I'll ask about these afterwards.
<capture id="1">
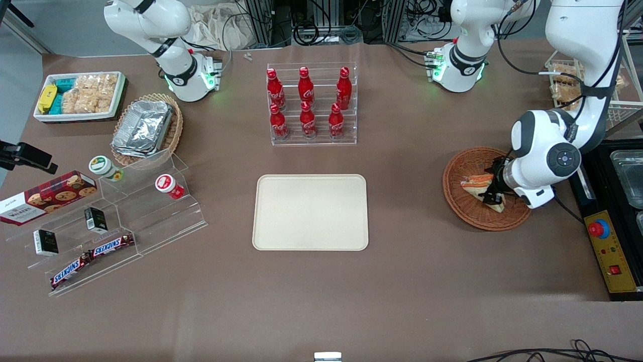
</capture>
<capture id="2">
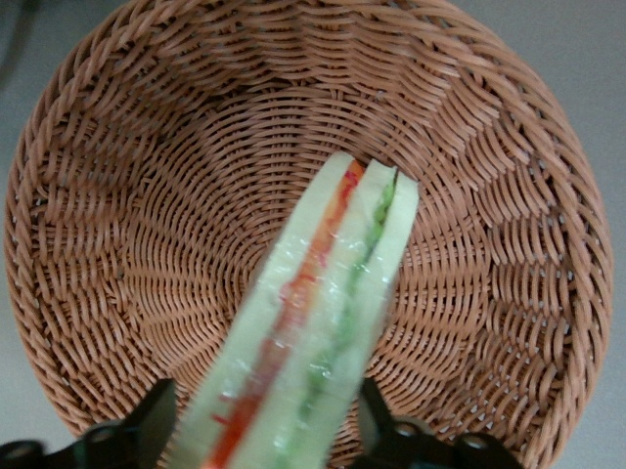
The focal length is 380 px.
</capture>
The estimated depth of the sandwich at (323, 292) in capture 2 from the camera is 175 millimeters.
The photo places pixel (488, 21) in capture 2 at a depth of 195 millimeters.
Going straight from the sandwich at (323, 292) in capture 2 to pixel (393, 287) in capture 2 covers 50 millimeters.
